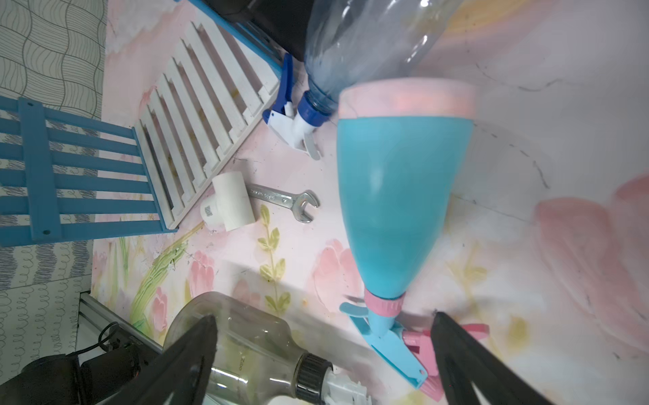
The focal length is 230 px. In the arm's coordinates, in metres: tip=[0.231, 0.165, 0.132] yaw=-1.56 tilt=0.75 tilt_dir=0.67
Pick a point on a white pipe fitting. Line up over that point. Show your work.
White pipe fitting: pixel (232, 201)
Spot straight below the gripper: (376, 284)
Gap right in the image ≈ -0.165 m
Gap up in the image ≈ 0.062 m
Image right, in the arm's axes = (cos(yaw), sin(yaw)) = (cos(-1.56), sin(-1.56)) = (0.011, -1.000)
Image up, in the arm's axes = (-sin(yaw), cos(yaw)) = (1.000, 0.011)
Move = gap right · image right + gap up · image up = -0.165 · (0.011, -1.000) + 0.062 · (1.000, 0.011) = (0.060, 0.166) m
New position = tip + move = (0.231, 0.165) + (0.060, 0.166) = (0.291, 0.331) m
Distance to move = √(0.060² + 0.166²) = 0.177 m
Lined up before the move (within 0.02 m)? 0.177 ≥ 0.02, so no
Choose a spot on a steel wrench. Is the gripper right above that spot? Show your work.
Steel wrench: pixel (285, 203)
Spot straight below the gripper: (376, 284)
Gap right in the image ≈ -0.114 m
Gap up in the image ≈ 0.060 m
Image right, in the arm's axes = (cos(yaw), sin(yaw)) = (cos(-1.56), sin(-1.56)) = (0.011, -1.000)
Image up, in the arm's axes = (-sin(yaw), cos(yaw)) = (1.000, 0.011)
Move = gap right · image right + gap up · image up = -0.114 · (0.011, -1.000) + 0.060 · (1.000, 0.011) = (0.059, 0.115) m
New position = tip + move = (0.231, 0.165) + (0.059, 0.115) = (0.290, 0.280) m
Distance to move = √(0.059² + 0.115²) = 0.129 m
Lined up (within 0.02 m)? 0.129 ≥ 0.02, so no
